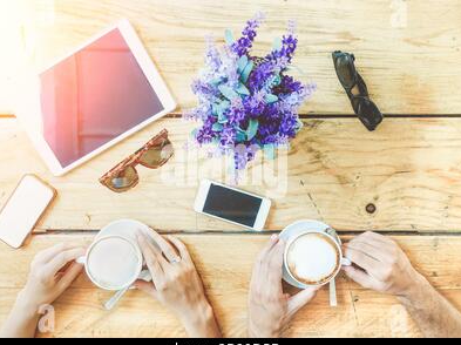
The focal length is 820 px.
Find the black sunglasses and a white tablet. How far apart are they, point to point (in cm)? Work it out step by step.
Black sunglasses: pixel (357, 90), depth ≈ 140.1 cm
White tablet: pixel (93, 99), depth ≈ 139.6 cm
Offset in the image plane ≈ 45.1 cm
Depth offset = 140.1 - 139.6 = 0.5 cm
Distance = sqrt(offset in the image plane^2 + depth offset^2) = sqrt(45.1^2 + 0.5^2) = 45.1 cm
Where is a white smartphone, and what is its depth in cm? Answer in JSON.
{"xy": [232, 205], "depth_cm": 140.4}
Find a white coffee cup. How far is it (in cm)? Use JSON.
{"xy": [114, 263], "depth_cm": 133.3}
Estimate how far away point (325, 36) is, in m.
1.409
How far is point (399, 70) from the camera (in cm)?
141.5
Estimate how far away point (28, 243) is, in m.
1.407
